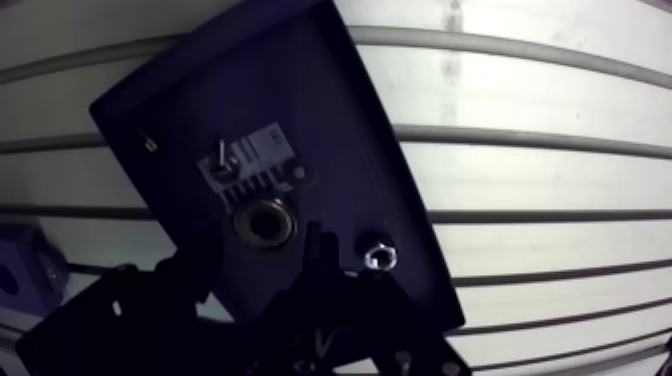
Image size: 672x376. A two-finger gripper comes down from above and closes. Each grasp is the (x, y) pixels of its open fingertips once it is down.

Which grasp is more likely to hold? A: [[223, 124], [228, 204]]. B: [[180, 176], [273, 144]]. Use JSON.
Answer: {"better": "B", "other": "slips"}

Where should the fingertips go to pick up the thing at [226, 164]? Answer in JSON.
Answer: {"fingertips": [[202, 167], [246, 152]]}

